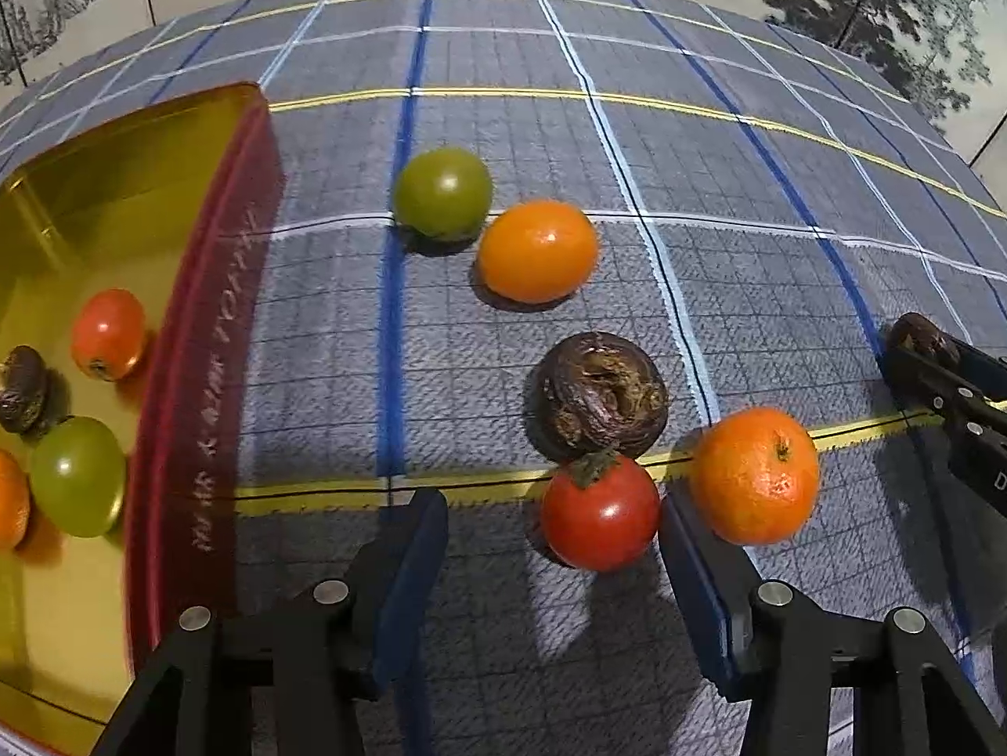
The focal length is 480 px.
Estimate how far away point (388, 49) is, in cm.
25.6
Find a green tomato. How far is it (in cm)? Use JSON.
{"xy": [442, 193], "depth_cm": 15.0}
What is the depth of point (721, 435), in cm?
12.6
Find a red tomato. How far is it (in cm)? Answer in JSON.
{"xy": [599, 512], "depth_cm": 10.4}
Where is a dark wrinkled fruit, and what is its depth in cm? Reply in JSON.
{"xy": [601, 394], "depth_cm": 12.8}
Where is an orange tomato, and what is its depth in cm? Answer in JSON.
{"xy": [536, 250], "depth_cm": 14.5}
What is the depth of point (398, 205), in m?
0.16
